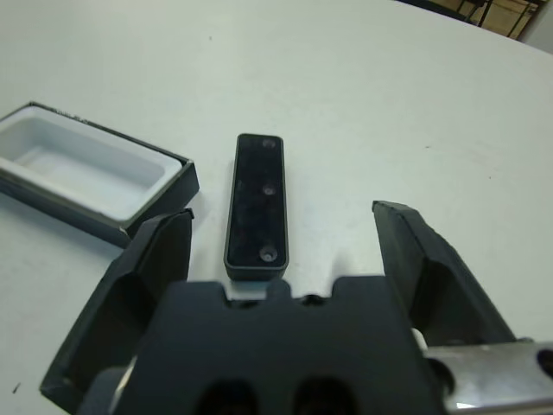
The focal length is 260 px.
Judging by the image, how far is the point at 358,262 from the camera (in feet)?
0.42

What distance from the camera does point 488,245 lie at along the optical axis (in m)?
0.14

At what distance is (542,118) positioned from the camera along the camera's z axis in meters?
0.25

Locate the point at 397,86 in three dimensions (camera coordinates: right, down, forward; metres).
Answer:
(0.108, -0.132, 0.248)

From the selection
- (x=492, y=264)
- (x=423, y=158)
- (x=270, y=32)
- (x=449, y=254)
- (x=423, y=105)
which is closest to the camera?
(x=449, y=254)

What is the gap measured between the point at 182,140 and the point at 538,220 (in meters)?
0.23

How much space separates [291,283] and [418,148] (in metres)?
0.15

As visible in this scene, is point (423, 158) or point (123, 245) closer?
point (123, 245)

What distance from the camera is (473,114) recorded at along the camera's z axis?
0.23 meters

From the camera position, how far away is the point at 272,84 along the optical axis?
22.0 cm

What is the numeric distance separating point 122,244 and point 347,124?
0.558ft

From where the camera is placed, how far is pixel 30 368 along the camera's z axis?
0.281 ft

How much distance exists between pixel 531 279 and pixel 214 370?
0.556 ft

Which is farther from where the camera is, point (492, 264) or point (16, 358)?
point (492, 264)

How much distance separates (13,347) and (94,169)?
0.293 feet

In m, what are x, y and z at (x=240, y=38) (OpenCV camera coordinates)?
(-0.047, -0.193, 0.269)

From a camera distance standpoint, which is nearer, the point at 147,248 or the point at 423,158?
the point at 147,248

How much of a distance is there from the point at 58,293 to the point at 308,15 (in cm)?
40.9

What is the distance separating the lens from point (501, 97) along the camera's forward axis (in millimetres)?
268

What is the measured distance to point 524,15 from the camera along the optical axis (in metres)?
1.72

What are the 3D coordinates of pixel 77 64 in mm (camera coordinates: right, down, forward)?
(-169, -128, 203)

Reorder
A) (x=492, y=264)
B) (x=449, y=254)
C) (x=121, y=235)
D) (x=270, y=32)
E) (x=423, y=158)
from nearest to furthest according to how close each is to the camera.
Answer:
(x=449, y=254)
(x=121, y=235)
(x=492, y=264)
(x=423, y=158)
(x=270, y=32)

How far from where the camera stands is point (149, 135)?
163 mm
